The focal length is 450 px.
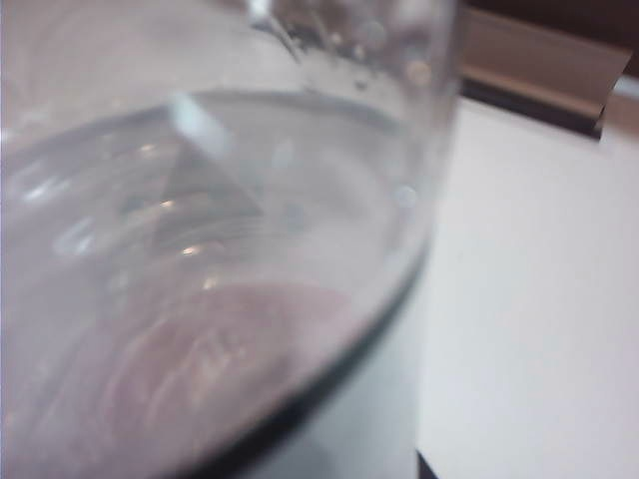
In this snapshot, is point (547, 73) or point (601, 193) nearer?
point (601, 193)

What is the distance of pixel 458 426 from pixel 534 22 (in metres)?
0.418

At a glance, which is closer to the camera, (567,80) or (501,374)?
(501,374)

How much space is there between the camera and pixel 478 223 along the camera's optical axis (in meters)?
0.296

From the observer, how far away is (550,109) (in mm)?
432

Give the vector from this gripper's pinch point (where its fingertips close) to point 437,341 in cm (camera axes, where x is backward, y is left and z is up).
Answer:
(-12.9, -6.4, -1.4)

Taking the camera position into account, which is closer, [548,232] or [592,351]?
[592,351]

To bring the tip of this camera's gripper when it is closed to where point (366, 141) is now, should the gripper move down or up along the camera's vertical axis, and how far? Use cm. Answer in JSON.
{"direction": "up", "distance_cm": 11.5}

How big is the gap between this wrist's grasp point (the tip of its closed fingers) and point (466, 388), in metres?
0.136

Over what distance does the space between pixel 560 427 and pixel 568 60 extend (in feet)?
1.241

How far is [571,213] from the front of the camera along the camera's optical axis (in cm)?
31.5

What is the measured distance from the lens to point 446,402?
0.201 m

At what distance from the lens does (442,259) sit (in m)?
0.268

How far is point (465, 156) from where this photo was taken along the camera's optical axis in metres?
0.357

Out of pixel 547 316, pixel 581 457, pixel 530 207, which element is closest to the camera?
pixel 581 457

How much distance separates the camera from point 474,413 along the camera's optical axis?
0.648 feet

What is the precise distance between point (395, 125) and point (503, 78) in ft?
0.547

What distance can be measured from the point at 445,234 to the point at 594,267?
90 mm

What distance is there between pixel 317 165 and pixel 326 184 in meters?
0.023

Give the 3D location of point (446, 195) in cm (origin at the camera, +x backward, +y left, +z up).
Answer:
(-31.7, -8.5, 3.0)

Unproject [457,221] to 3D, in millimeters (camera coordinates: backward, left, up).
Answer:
(-296, -86, 11)

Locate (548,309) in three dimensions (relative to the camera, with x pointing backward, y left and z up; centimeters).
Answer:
(-24.7, -12.1, -3.9)

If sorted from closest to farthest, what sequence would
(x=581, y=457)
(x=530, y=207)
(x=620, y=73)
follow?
(x=581, y=457) → (x=530, y=207) → (x=620, y=73)

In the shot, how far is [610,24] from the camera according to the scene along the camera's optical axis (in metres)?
0.428

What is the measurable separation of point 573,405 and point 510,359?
32mm

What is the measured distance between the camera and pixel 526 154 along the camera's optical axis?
0.368 meters
